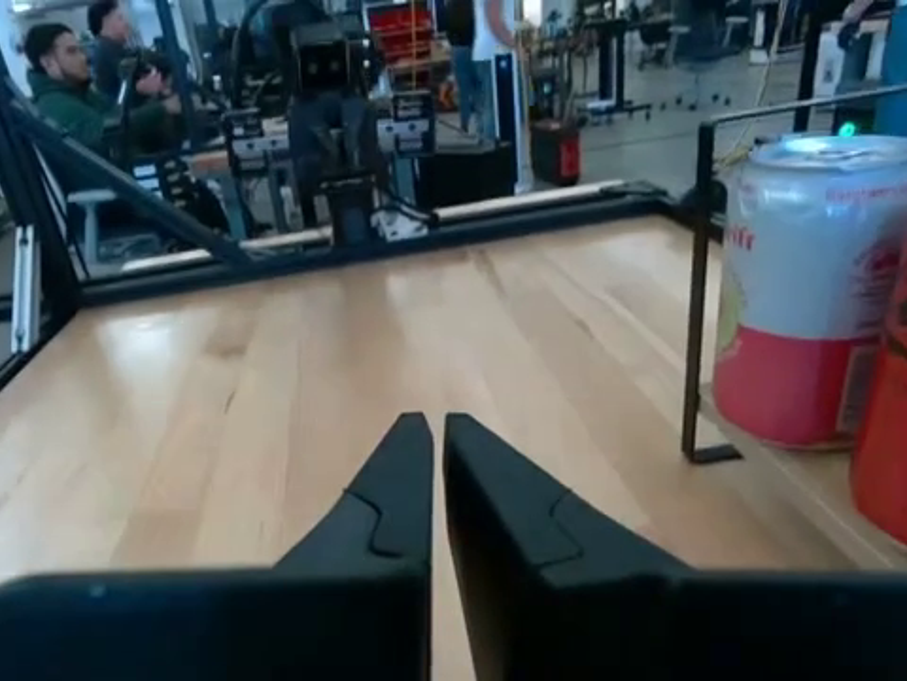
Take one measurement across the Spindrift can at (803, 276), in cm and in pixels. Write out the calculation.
Physical span ≈ 12.4 cm
Opposite edges: (755, 436), (845, 139)
Apparent span = √((845 - 755)² + (436 - 139)²) = 310 px
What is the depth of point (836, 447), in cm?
25.2
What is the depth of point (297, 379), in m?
0.487
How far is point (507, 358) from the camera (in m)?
0.467
